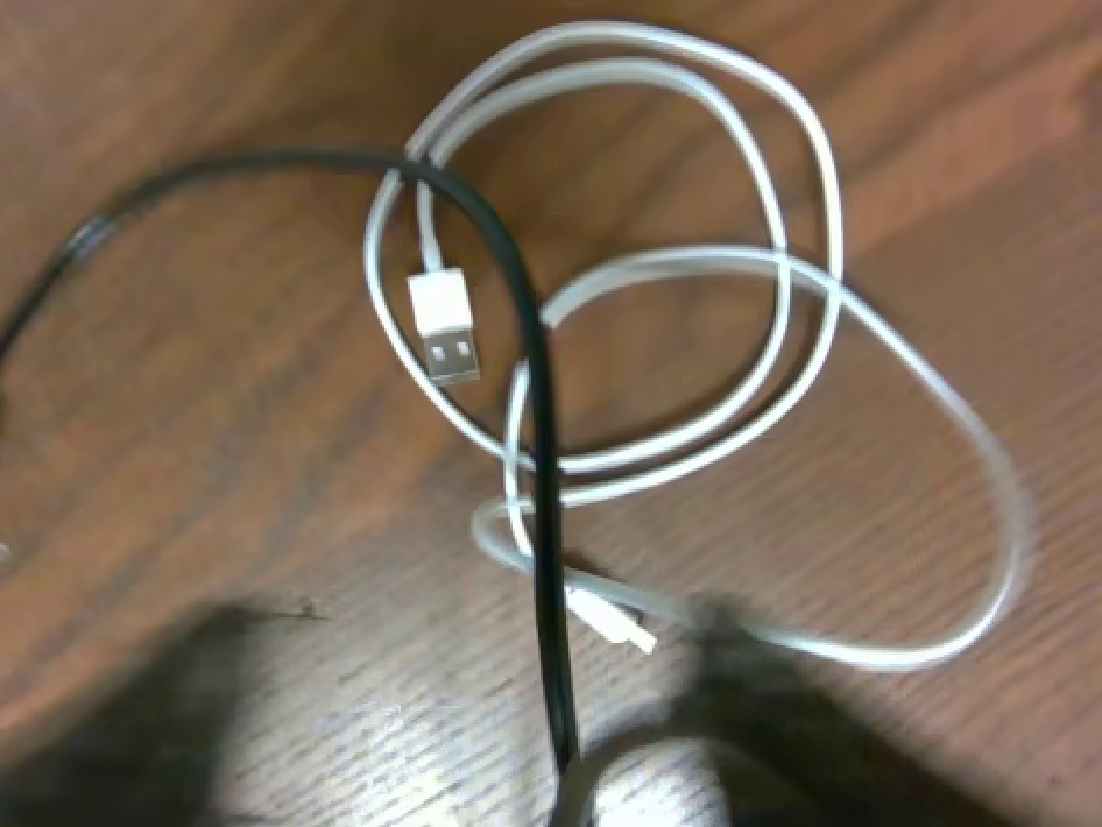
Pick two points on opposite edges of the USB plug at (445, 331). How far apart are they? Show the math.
True size: about 2.8 cm
Edge pixels: (436, 273), (454, 383)
Apparent size = sqrt((454 - 436)^2 + (383 - 273)^2) = 111 px
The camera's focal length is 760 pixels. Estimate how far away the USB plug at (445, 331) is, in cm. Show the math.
Distance from the camera = focal length * true size / apparent size = 760 * 2.8 / 111 = 19.2 cm
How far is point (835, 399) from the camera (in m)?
0.183
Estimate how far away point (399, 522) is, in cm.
19.3
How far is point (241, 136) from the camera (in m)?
0.191
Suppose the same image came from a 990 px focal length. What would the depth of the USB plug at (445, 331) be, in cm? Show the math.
Distance from the camera = focal length * true size / apparent size = 990 * 2.8 / 111 = 25.0 cm
